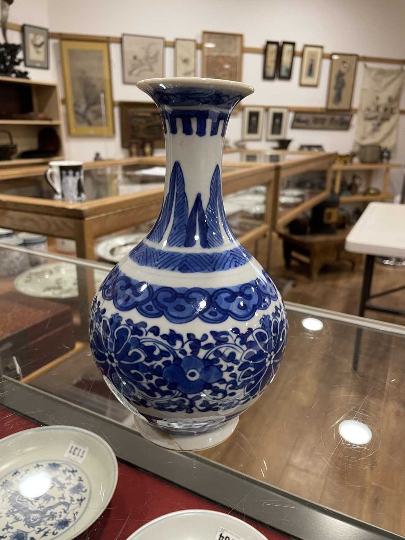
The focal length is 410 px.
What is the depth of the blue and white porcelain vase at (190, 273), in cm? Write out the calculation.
Edge pixels: (187, 77), (187, 451)
Physical size ≈ 33.4 cm
Size in the image = 451 − 77 = 374 px
Distance = focal length × physical size / size in the image = 410 × 33.4 / 374 = 36.6 cm
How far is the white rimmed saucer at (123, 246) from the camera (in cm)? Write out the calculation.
Edge pixels: (95, 246), (145, 236)
Physical size ≈ 18.7 cm
Size in the image = √((145 − 95)² + (246 − 236)²) = 51 px
Distance = focal length × physical size / size in the image = 410 × 18.7 / 51 = 150.3 cm
